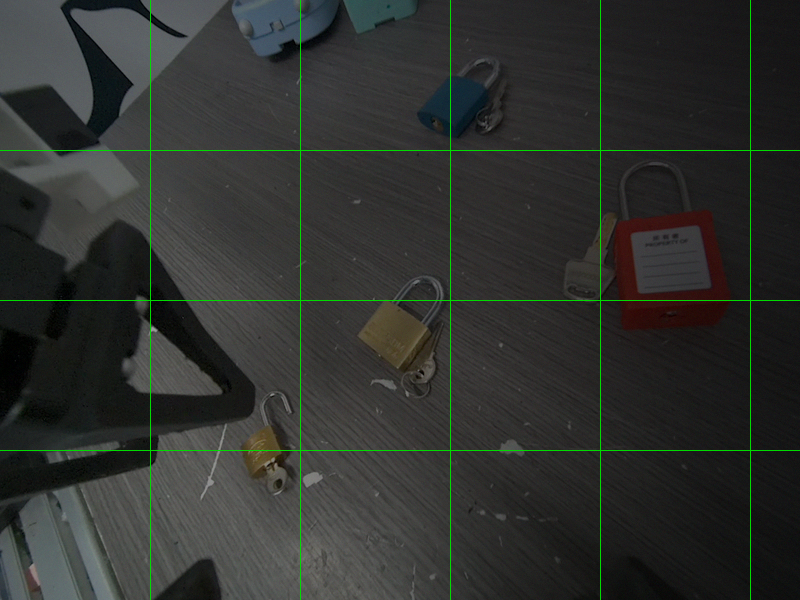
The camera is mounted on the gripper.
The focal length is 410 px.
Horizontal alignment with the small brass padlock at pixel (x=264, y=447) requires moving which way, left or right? To reach the small brass padlock at pixel (x=264, y=447), the hand has to go left.
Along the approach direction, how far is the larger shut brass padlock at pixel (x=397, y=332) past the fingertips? The larger shut brass padlock at pixel (x=397, y=332) lies ahead of the gripper tips, along the gripper axis, by 0.140 meters.
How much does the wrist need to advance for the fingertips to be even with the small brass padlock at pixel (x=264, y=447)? Moving straight along its axis, the tool tip reaches the level of the small brass padlock at pixel (x=264, y=447) after 0.114 meters.
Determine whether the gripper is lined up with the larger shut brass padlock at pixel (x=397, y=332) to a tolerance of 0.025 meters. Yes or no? yes
